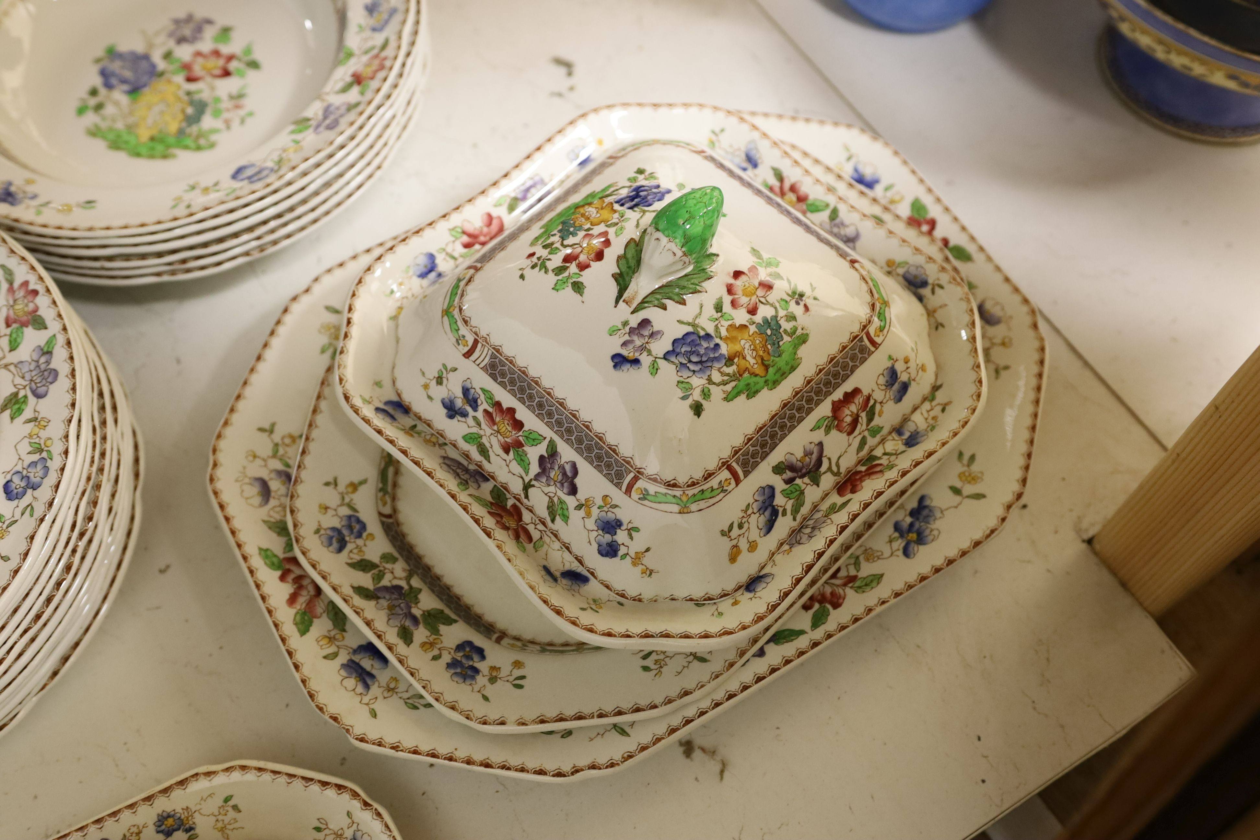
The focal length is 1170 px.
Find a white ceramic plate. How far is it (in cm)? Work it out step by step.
Pixel: (607, 751)
Opposite edges: (267, 612), (1036, 423)
Span in pixels = sqrt((1036 - 267)^2 + (612 - 423)^2) = 792 px
Actual span: about 36.0 cm
Distance from the camera = focal length * actual span / span in pixels = 1170 * 36.0 / 792 = 53.2 cm
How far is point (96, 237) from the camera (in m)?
0.57
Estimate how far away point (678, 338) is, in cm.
48.8
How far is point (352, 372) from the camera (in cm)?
53.9
